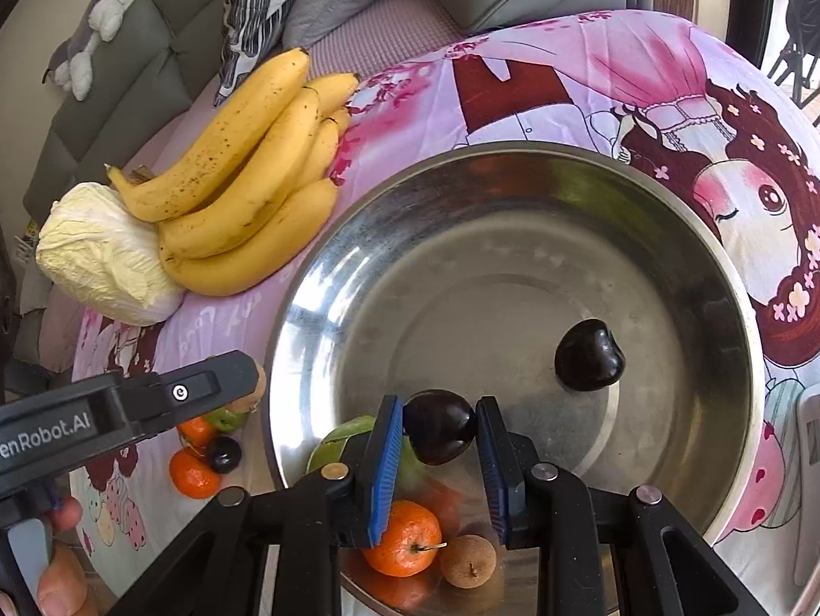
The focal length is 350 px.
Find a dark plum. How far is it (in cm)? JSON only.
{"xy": [439, 422], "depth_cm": 11.9}
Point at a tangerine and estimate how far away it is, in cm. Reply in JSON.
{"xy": [407, 547], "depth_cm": 12.4}
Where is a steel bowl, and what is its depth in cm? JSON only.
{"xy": [455, 279], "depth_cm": 18.6}
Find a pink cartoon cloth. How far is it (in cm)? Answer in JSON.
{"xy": [643, 89], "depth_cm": 18.0}
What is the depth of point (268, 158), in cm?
19.6
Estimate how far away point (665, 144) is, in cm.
16.1
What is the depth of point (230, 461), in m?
0.191
